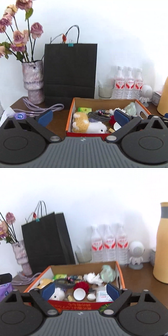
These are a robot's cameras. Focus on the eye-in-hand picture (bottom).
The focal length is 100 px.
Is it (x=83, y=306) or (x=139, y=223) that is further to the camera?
(x=139, y=223)

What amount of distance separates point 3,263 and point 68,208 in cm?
90.1

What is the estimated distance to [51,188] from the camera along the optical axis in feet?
1.491

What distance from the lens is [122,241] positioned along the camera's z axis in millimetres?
429

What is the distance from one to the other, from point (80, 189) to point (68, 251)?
0.344m

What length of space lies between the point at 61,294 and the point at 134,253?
37.3 cm

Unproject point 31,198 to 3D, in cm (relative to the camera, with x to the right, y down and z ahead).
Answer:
(-33.7, -36.6, 49.1)

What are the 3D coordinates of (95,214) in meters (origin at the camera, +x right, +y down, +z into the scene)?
(0.062, -0.195, 0.466)

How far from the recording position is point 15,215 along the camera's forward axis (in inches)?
21.71

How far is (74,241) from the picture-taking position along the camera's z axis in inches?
21.14

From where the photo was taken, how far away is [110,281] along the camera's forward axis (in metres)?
0.352

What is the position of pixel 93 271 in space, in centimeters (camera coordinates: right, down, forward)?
(4.2, 8.6, 42.7)

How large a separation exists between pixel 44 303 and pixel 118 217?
48.9 centimetres

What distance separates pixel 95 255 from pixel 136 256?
0.685ft

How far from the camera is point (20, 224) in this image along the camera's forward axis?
56.8 centimetres

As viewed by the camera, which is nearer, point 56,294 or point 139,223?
point 56,294

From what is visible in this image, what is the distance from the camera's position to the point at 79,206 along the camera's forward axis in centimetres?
46.8

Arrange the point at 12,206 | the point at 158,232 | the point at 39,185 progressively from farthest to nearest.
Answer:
the point at 12,206
the point at 39,185
the point at 158,232

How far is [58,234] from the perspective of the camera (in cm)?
41.4

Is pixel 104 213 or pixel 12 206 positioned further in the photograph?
pixel 12 206

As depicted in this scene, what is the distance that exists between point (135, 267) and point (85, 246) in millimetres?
289

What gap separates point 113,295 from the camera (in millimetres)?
103

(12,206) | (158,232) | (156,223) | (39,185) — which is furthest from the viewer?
(12,206)
